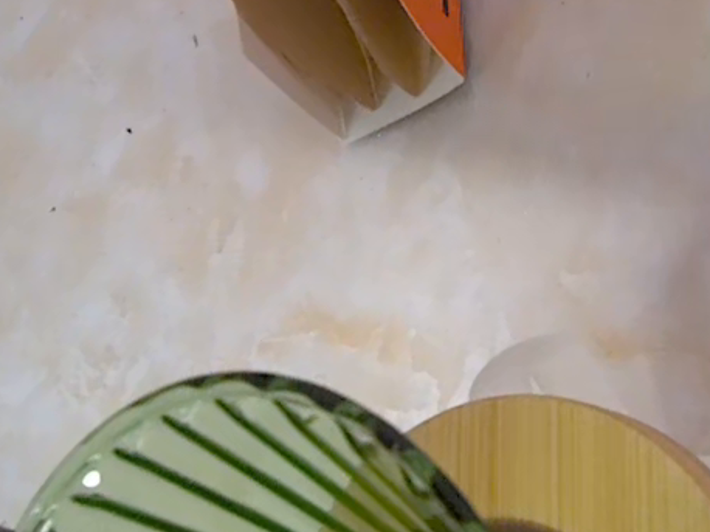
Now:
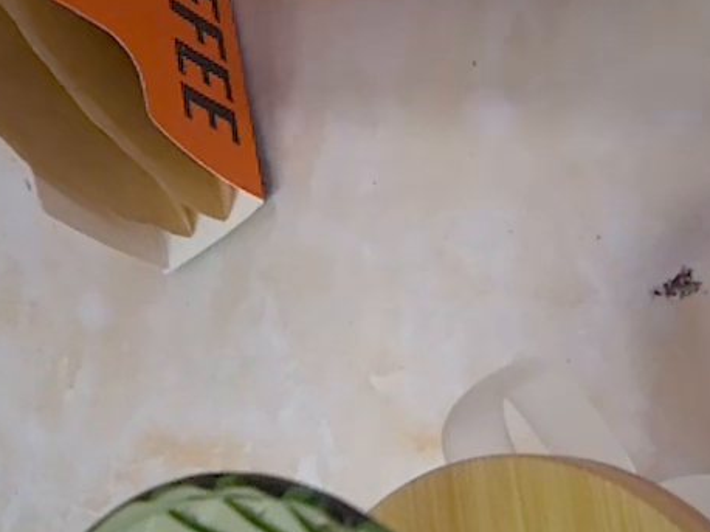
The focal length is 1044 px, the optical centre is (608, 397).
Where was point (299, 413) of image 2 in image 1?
[474, 302]
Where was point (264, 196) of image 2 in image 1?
[465, 74]
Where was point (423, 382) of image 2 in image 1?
[621, 285]
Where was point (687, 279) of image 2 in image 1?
out of view
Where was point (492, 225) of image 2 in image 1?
out of view
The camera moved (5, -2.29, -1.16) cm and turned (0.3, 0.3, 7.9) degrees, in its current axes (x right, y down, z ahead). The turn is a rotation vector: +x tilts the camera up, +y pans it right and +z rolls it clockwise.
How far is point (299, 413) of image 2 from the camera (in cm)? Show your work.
In image 1: (474, 302)
Lens distortion: small
With the camera's turn undone = (474, 302) rotated by (-0.3, -0.3, -7.9) degrees = (457, 327)
Parallax in x = 457 - 299 = 158 px
Pixels from centre = 457 - 608 = -151 px
Depth = (focal length * move right - pixels from centre * move ahead) / parallax = (1044 * 5 - (-151) * (-1.16)) / 158 = (5220 - 175.16) / 158 = 5044.84 / 158 = 31.9 cm
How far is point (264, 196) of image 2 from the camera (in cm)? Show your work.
In image 1: (465, 74)
Lens distortion: small, but non-square pixels can throw off triangulation
Depth by eye ~ 31.8 cm
